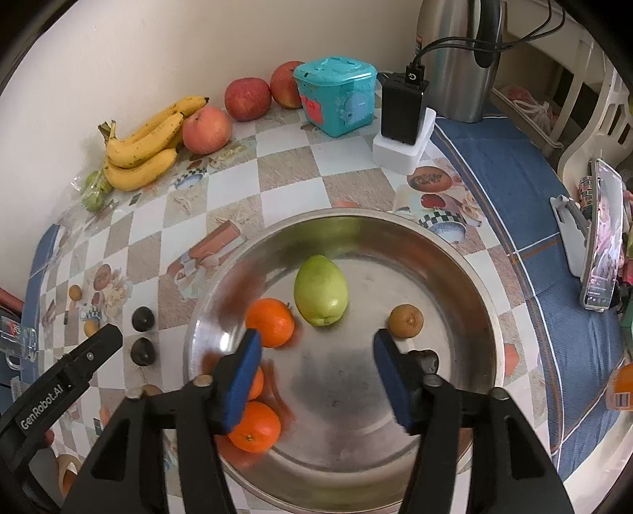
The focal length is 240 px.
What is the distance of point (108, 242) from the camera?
0.266 metres

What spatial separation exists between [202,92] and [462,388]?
1.738 ft

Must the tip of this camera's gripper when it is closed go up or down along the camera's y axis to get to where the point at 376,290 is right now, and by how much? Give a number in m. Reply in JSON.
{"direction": "up", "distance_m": 0.022}

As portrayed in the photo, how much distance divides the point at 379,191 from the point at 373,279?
0.092 metres

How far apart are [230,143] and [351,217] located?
232 millimetres

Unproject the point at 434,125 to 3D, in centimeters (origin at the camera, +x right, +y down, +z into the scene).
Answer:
(16.2, -19.9, 25.6)

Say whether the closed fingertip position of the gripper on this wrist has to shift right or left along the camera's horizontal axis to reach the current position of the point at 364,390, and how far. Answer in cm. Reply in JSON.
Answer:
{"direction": "right", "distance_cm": 3.5}

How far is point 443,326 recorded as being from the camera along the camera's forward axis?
166mm

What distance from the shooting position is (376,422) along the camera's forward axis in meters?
0.151

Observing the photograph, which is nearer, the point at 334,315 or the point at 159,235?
the point at 334,315

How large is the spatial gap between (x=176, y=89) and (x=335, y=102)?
303 millimetres

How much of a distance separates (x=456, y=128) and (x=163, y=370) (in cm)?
45.6

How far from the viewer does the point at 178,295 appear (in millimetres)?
214

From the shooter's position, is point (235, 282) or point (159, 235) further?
point (159, 235)

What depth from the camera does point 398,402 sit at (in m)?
0.075

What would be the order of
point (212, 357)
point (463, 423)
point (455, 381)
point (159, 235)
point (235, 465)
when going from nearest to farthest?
point (463, 423)
point (235, 465)
point (455, 381)
point (212, 357)
point (159, 235)

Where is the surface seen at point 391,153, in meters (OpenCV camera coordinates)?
(0.076, -0.119, 0.215)

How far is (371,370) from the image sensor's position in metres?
0.167

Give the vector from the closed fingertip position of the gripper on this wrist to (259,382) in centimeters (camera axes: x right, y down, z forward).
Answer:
(-4.0, 4.1, 2.5)

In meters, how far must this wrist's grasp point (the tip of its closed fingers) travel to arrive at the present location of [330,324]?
0.056

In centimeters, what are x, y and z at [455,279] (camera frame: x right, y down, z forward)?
(10.4, 0.6, 15.8)

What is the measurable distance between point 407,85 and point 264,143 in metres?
0.192

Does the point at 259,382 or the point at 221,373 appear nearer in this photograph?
the point at 221,373

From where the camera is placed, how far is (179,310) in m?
0.208

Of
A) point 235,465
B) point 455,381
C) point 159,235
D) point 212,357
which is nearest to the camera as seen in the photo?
point 235,465

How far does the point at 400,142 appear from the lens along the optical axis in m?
0.211

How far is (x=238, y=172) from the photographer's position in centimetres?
26.1
